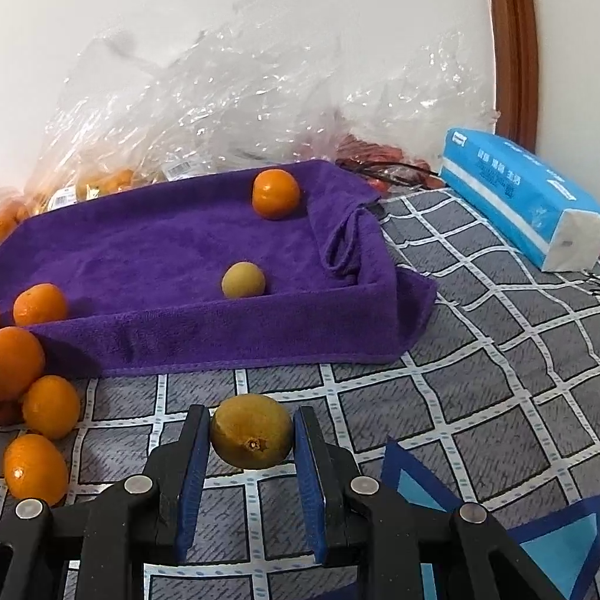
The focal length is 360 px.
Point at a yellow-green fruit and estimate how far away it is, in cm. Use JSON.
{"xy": [252, 440], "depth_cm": 10.7}
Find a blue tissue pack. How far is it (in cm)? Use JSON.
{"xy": [527, 199], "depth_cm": 19.3}
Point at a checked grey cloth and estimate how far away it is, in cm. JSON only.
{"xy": [509, 370], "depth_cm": 13.9}
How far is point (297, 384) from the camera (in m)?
0.17
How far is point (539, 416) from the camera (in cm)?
11.9
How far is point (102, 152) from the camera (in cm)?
37.6
